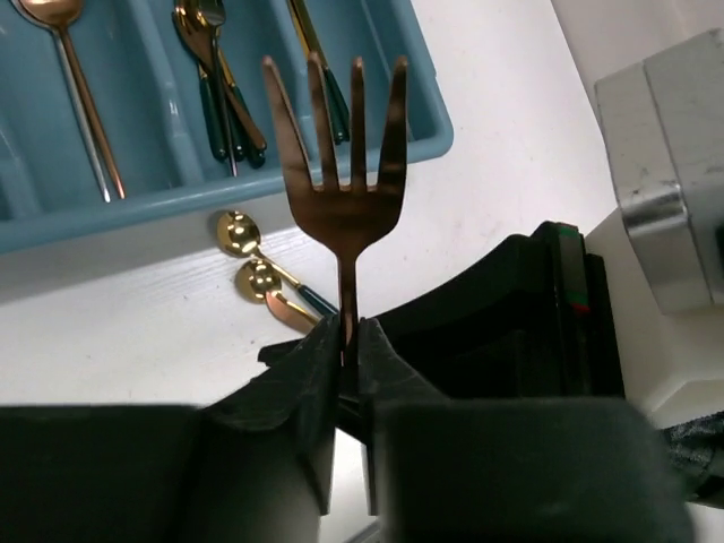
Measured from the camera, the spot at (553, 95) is 67.3 cm away.
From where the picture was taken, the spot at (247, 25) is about 44.5 cm away.
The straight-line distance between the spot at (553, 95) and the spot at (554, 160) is 10.9 cm.
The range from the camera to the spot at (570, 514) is 2.9 cm.
